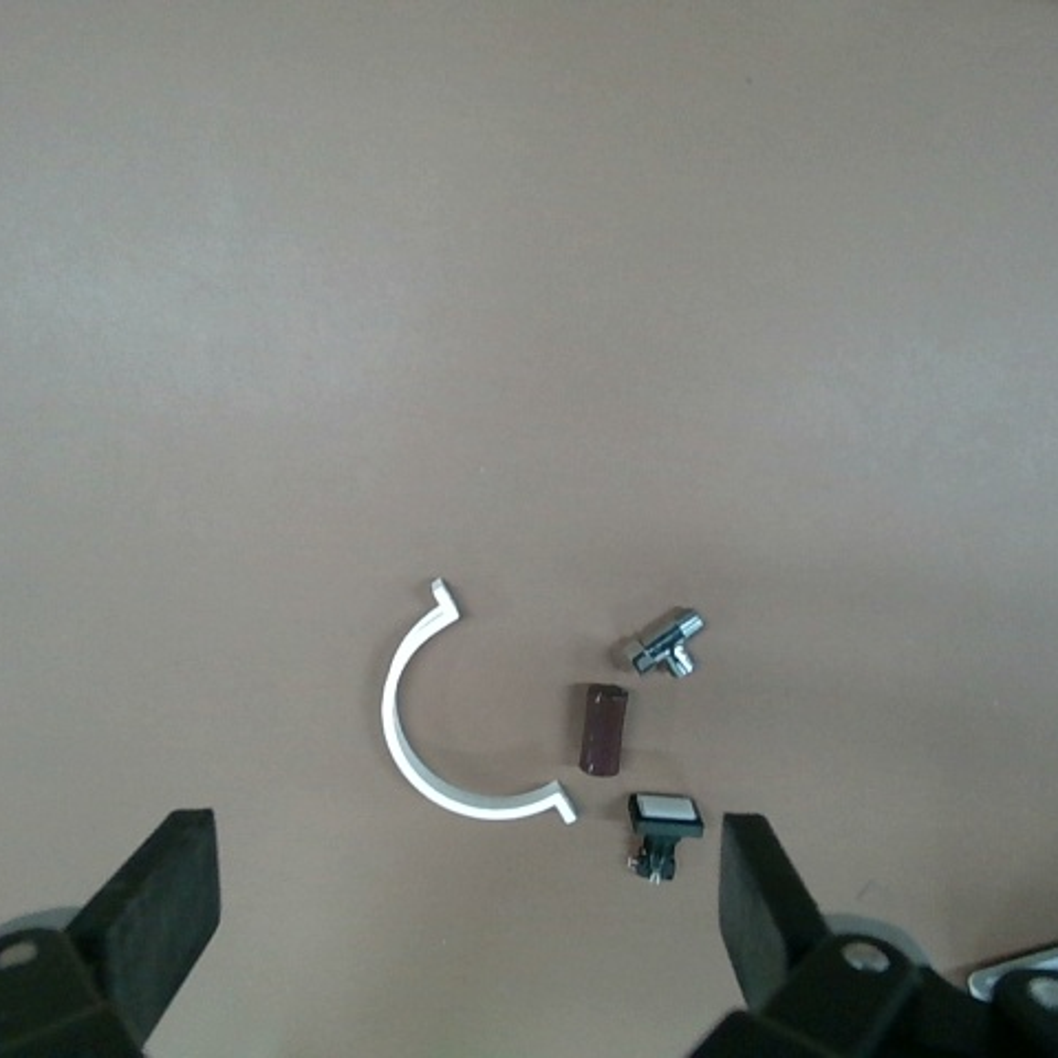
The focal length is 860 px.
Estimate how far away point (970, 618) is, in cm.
63.6
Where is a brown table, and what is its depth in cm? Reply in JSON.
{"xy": [472, 287], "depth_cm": 58.1}
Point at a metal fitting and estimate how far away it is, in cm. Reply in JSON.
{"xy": [666, 642], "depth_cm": 60.6}
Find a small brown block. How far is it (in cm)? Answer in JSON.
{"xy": [600, 726], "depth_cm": 60.6}
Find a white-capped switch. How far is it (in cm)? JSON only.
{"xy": [662, 825], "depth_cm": 60.9}
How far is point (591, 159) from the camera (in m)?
0.575
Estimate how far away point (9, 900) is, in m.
0.619
